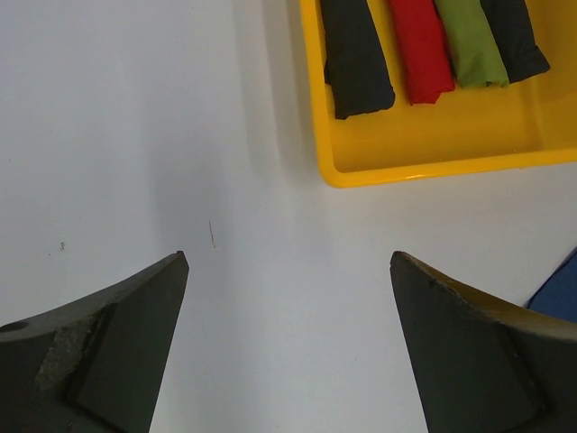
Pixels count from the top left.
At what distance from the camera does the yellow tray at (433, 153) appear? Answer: 34.0 centimetres.
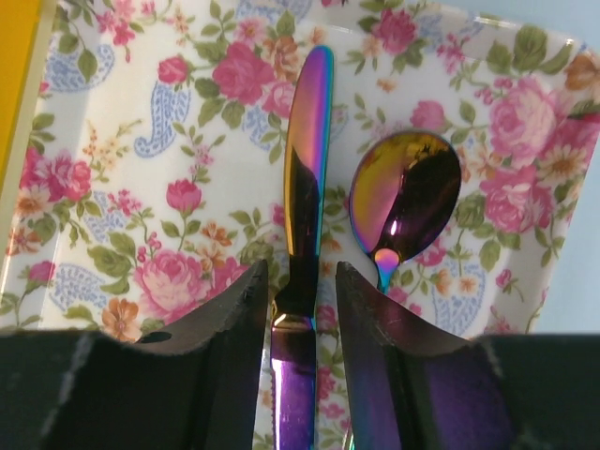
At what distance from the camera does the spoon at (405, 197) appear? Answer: 12.6 centimetres.
